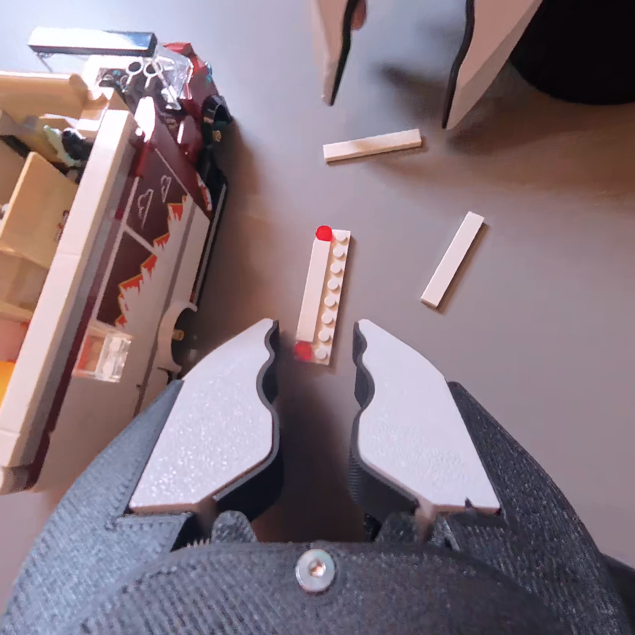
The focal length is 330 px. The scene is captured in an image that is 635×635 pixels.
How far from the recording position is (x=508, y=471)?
6.7cm

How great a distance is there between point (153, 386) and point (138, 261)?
0.05 meters

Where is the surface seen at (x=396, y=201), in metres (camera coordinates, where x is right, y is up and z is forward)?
(0.038, 0.055, 0.165)

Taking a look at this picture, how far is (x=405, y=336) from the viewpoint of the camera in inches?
5.70

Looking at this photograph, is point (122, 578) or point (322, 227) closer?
point (122, 578)

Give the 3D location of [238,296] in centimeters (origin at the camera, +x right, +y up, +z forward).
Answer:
(-3.8, 0.9, 15.9)

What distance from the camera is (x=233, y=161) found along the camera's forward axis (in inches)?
7.16

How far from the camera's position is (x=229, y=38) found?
0.681 feet

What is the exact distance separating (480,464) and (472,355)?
7.9cm

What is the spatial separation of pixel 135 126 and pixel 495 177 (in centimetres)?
15.3

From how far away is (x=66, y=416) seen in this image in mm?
92

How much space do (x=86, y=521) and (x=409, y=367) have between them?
3.33 inches

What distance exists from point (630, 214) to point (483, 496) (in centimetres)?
16.1

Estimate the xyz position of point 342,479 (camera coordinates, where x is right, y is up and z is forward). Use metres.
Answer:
(0.010, -0.067, 0.129)

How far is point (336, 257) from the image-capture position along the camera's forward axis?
159mm

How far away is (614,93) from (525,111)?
0.120 ft

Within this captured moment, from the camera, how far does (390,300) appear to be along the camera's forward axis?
151 mm

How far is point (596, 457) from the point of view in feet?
0.40

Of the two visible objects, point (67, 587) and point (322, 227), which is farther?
point (322, 227)

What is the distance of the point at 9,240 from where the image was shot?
10.4 centimetres
